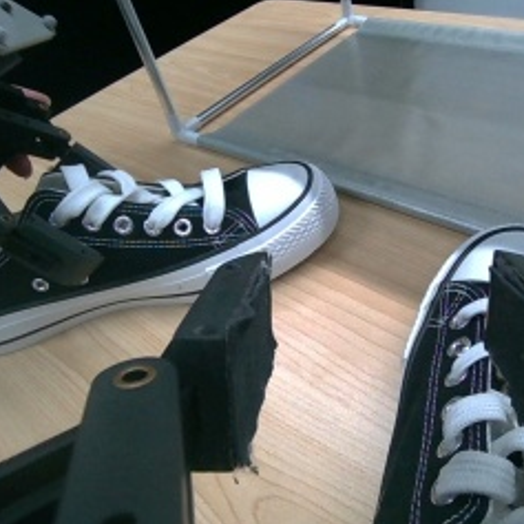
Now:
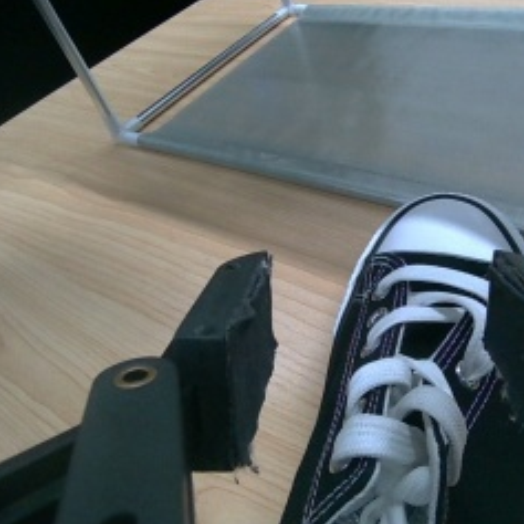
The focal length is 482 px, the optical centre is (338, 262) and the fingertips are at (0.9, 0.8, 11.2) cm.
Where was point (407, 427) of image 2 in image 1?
[513, 467]
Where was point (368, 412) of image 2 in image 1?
[470, 447]
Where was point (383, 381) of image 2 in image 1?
[482, 416]
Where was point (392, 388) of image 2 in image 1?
[491, 424]
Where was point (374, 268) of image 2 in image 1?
[450, 295]
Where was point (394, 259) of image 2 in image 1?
[473, 289]
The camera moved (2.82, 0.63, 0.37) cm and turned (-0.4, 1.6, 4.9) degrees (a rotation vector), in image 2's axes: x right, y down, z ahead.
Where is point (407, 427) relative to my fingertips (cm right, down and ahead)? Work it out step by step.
Match in image 1: (513, 467)
Lens distortion: small
Corrected for the turn = (513, 467) rotated by (0.4, -1.6, -4.9) degrees = (514, 446)
Parallax in x = 514 - 407 = 107 px
Pixels from centre = 514 - 338 = 176 px
Depth = (focal length × move right - pixels from centre × move ahead) / parallax = (482 × 2.82 - 176 × 0.37) / 107 = (1359.24 - 65.12) / 107 = 1294.12 / 107 = 12.1 cm
Right of the camera = (x - centre x) × depth / focal length = (407 - 338) × 12.1 / 482 = 1.7 cm
Down from the camera = (y - centre y) × depth / focal length = (427 - 262) × 12.1 / 482 = 4.1 cm
From the fingertips = (right, down, depth) - fingertips = (1.7, 4.1, 12.1) - (0.9, 0.8, 11.2) = (0.8, 3.3, 0.9) cm
Between the fingers? no
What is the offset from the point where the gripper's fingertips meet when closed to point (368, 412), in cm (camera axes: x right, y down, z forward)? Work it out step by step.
Match in image 1: (470, 447)
Lens distortion: small
Corrected for the turn = (470, 447) rotated by (0.4, -1.6, -4.9) degrees = (470, 431)
Parallax in x = 470 - 368 = 102 px
Pixels from centre = 470 - 338 = 132 px
Depth = (focal length × move right - pixels from centre × move ahead) / parallax = (482 × 2.82 - 132 × 0.37) / 102 = (1359.24 - 48.84) / 102 = 1310.4 / 102 = 12.8 cm
Right of the camera = (x - centre x) × depth / focal length = (368 - 338) × 12.8 / 482 = 0.8 cm
Down from the camera = (y - centre y) × depth / focal length = (412 - 262) × 12.8 / 482 = 4.0 cm
From the fingertips = (right, down, depth) - fingertips = (0.8, 4.0, 12.8) - (0.9, 0.8, 11.2) = (-0.1, 3.2, 1.6) cm
Between the fingers? no
